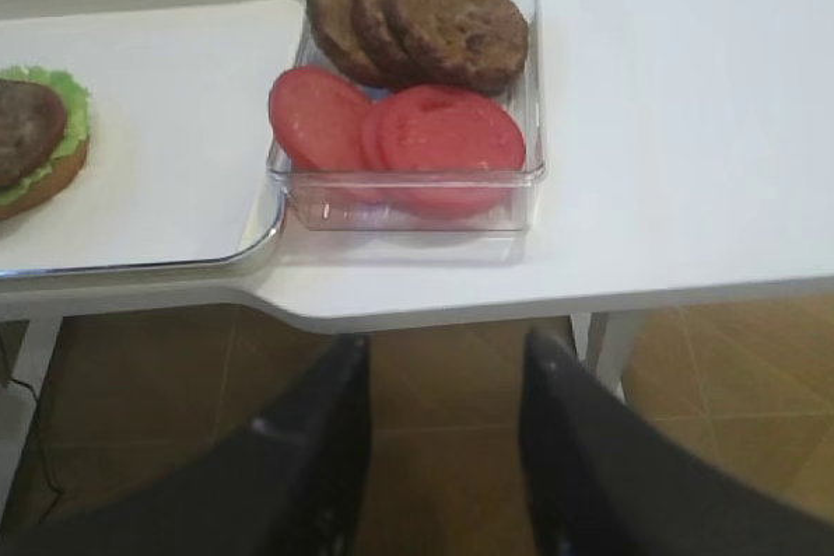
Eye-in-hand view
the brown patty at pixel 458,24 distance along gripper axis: 31cm
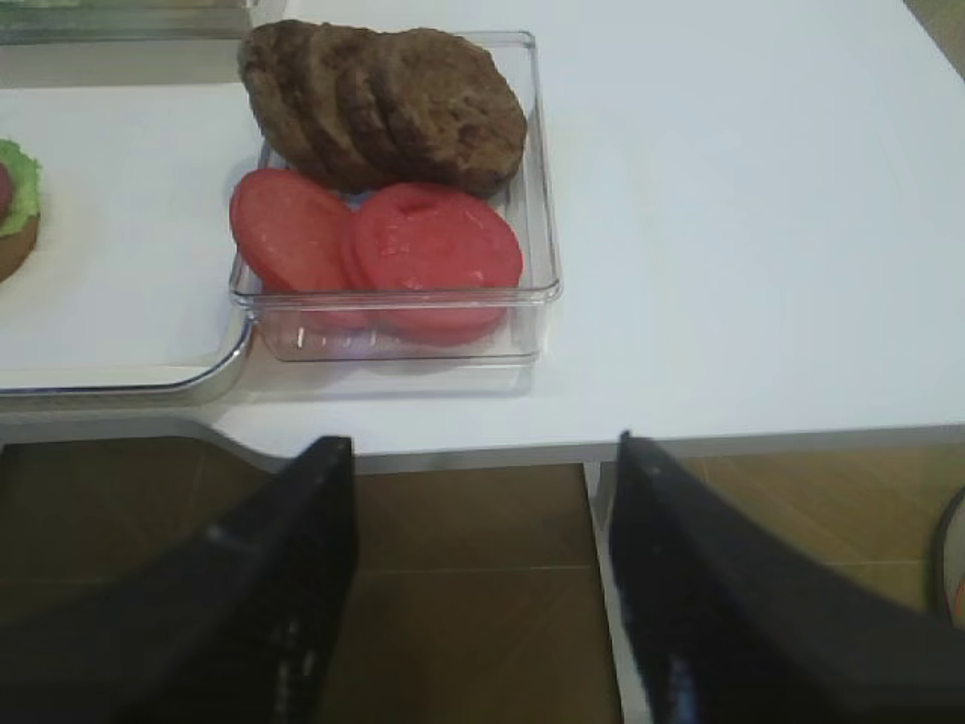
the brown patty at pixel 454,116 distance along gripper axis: 27cm
